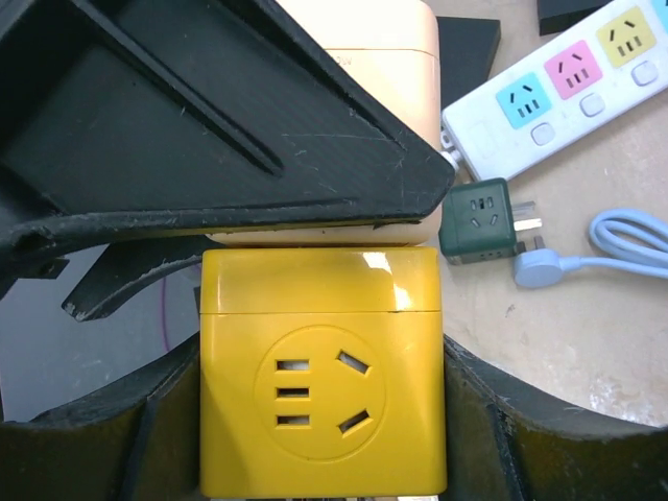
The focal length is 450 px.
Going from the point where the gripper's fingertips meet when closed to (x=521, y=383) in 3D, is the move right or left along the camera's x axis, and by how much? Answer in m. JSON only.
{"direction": "right", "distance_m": 0.041}

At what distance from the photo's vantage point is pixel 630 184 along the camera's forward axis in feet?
1.204

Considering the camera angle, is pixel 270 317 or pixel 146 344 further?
pixel 146 344

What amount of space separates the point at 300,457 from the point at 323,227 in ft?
0.173

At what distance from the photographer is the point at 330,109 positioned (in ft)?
0.304

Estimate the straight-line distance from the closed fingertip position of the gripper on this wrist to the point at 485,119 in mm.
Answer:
292

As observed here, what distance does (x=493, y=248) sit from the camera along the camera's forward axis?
1.144ft

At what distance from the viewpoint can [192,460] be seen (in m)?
0.099

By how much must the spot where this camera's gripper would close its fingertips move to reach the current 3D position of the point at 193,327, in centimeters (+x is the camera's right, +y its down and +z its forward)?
(-15.3, 5.7, 35.2)

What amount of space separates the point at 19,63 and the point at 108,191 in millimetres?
26

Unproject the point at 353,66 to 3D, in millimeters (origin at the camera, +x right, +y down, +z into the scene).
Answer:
(4, -43, 105)

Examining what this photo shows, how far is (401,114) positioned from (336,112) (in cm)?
2.0

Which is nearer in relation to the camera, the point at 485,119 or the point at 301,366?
the point at 301,366

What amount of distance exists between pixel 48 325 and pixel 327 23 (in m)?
0.625

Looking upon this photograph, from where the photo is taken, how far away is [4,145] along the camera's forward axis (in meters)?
0.086

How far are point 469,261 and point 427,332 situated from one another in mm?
289

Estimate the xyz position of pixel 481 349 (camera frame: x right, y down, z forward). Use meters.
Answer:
(0.126, 0.084, 0.385)

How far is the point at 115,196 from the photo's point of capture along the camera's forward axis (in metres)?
0.088

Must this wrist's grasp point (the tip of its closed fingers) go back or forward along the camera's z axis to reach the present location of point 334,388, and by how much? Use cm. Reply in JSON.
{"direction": "back", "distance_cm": 4.4}

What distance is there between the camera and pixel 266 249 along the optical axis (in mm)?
108

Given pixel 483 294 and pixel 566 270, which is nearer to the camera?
pixel 566 270

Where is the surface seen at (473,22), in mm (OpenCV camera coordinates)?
(129, -211, 421)

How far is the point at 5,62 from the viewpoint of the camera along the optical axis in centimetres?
7.7

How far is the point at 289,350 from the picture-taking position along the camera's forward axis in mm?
105

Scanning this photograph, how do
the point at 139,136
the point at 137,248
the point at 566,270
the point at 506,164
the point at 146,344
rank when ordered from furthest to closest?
the point at 146,344 → the point at 506,164 → the point at 566,270 → the point at 137,248 → the point at 139,136

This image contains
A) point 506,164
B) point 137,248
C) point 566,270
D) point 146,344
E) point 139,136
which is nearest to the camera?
point 139,136

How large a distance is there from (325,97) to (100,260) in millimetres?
111
